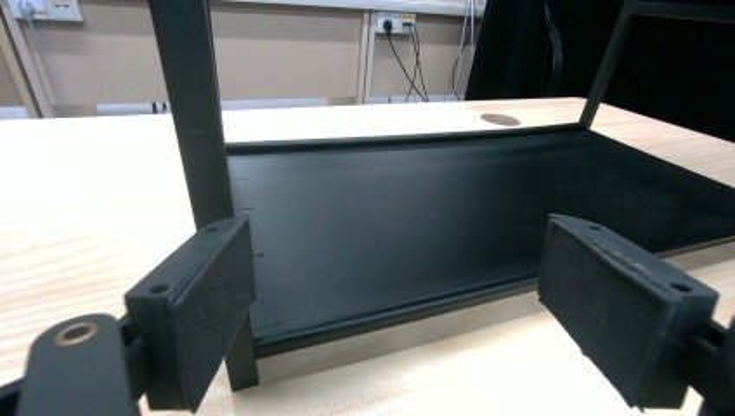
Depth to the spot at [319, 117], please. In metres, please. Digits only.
0.358
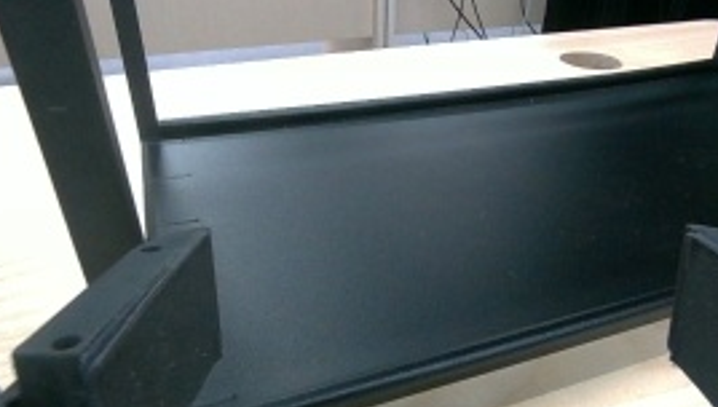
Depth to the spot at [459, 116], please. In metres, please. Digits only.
0.271
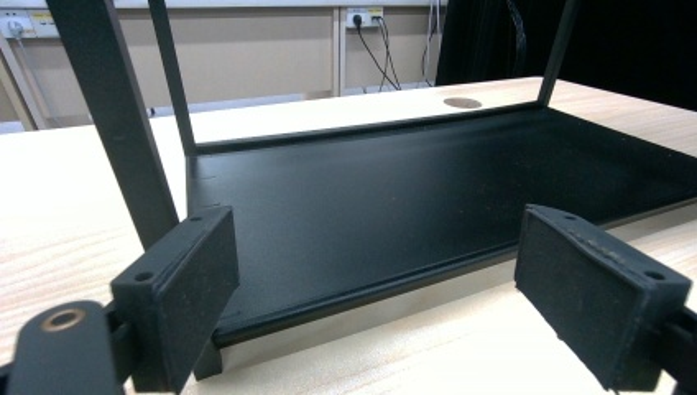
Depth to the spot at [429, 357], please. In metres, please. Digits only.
0.131
